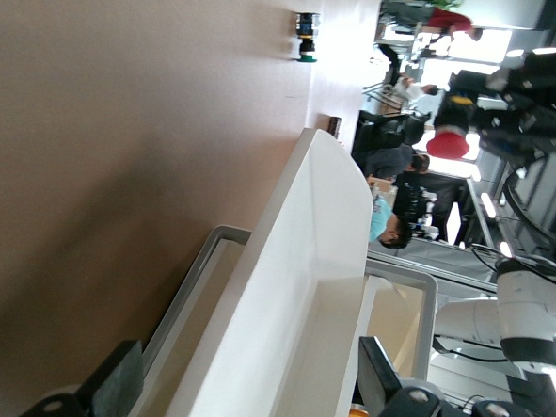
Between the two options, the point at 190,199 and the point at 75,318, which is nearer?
the point at 75,318

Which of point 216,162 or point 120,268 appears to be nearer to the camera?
point 120,268

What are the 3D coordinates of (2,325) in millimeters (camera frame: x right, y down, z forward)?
(-180, 76, 235)

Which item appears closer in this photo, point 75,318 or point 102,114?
point 102,114

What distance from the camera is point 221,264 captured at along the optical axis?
47.8 cm

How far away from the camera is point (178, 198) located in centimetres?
39.5

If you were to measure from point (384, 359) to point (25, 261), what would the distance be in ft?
0.77

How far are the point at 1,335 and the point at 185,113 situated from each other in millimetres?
242

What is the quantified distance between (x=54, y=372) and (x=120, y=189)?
0.507 ft

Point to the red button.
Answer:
[449,144]

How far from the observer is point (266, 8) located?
48.7cm

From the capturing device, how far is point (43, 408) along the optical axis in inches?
3.99

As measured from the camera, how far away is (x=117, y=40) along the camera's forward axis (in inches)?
10.56

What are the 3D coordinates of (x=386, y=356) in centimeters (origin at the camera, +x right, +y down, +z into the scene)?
(3.8, 5.2, 12.9)

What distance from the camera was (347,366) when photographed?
14.53 inches

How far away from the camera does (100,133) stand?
0.900ft

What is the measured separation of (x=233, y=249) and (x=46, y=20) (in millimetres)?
331

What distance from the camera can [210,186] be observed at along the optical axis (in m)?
0.46
